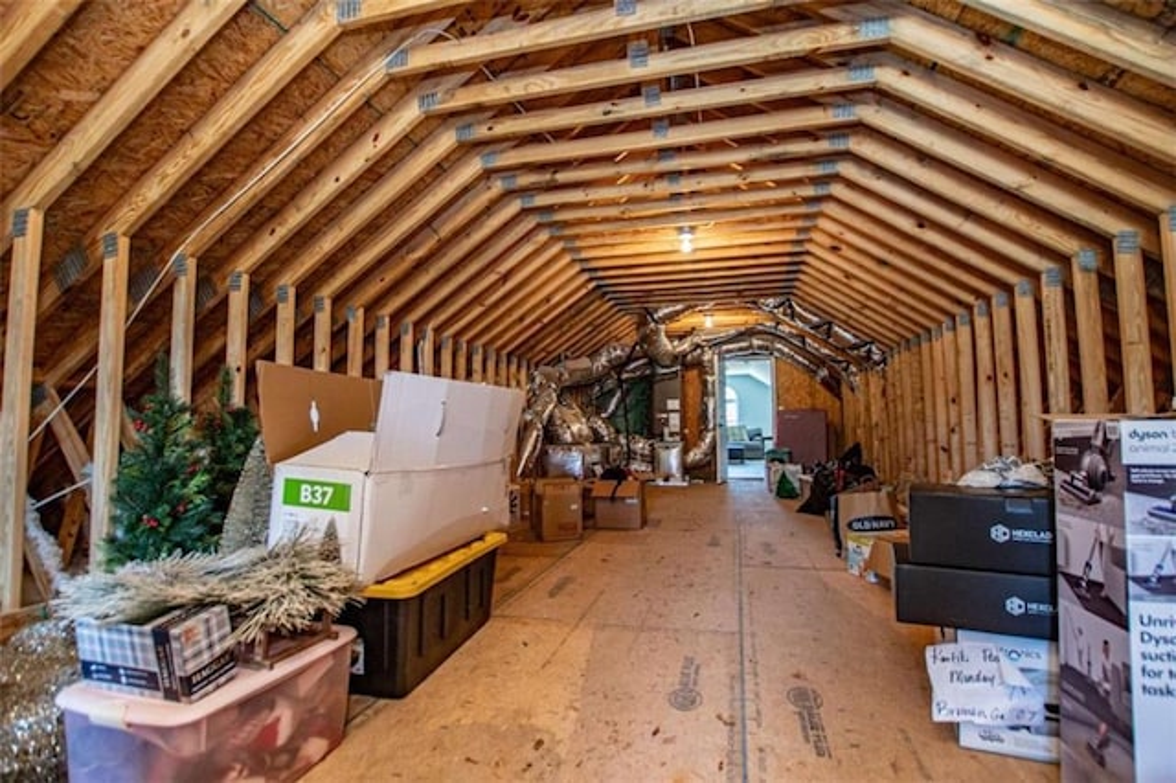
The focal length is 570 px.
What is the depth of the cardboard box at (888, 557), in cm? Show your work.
Edges: (897, 529), (879, 583)
Real size ≈ 31.4 cm
Size in the image = √((897 - 879)² + (583 - 529)²) = 57 px
Distance = focal length · real size / size in the image = 570 · 31.4 / 57 = 314.0 cm
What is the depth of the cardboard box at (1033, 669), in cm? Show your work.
Edges: (1006, 635), (1006, 756)
Real size ≈ 34.0 cm
Size in the image = 756 - 635 = 121 px
Distance = focal length · real size / size in the image = 570 · 34.0 / 121 = 160.2 cm
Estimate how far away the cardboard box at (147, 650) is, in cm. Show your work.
Edges: (79, 667), (235, 650)
Real size ≈ 36.0 cm
Size in the image = √((235 - 79)² + (667 - 650)²) = 157 px
Distance = focal length · real size / size in the image = 570 · 36.0 / 157 = 130.7 cm
